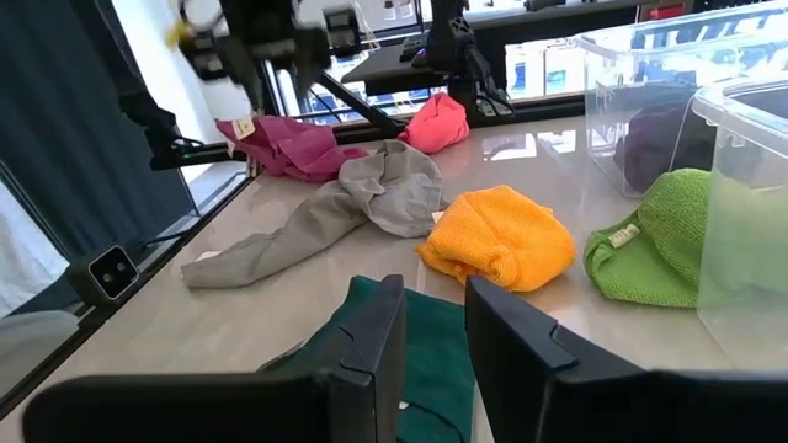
Query: Range to the dark green towel located at <425, 345>?
1: 28 millimetres
2: 125 millimetres
3: 59 millimetres
4: 264 millimetres
Result: 4: 264 millimetres
